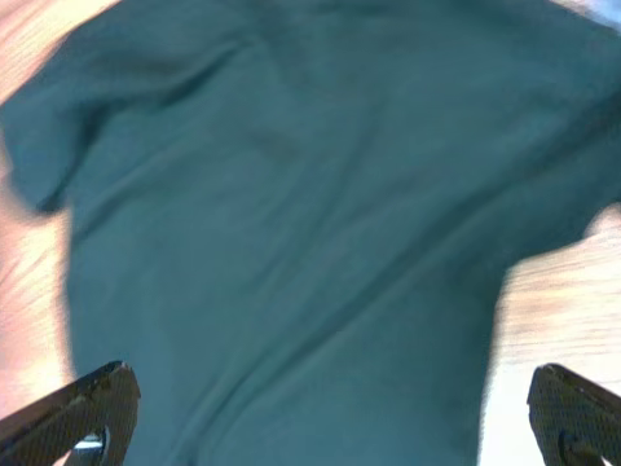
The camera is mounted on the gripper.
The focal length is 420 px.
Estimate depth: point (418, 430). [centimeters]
around 32.1 centimeters
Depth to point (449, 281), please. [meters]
around 0.305 meters
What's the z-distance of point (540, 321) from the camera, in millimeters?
around 283 millimeters
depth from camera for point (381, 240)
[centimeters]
around 32.4 centimeters
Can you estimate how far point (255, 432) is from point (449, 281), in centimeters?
around 22.2 centimeters
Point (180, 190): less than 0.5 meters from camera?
yes
